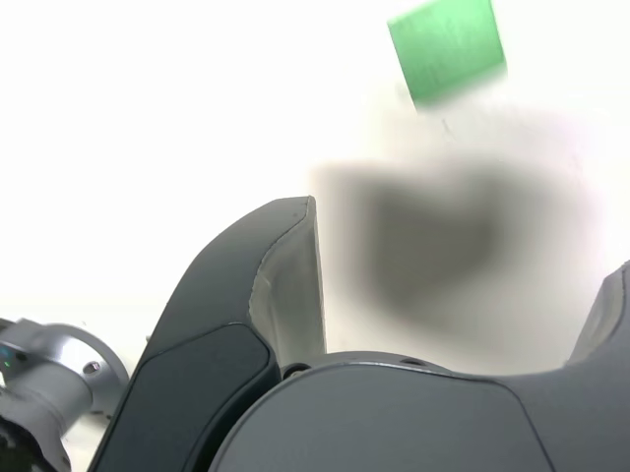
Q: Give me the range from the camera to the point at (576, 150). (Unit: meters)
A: 0.201 meters
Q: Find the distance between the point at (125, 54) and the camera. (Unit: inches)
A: 9.0 inches
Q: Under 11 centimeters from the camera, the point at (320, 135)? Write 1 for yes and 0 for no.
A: 0
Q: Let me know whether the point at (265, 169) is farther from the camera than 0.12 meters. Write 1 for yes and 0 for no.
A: 1
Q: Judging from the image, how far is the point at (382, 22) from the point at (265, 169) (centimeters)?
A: 10.5 centimeters
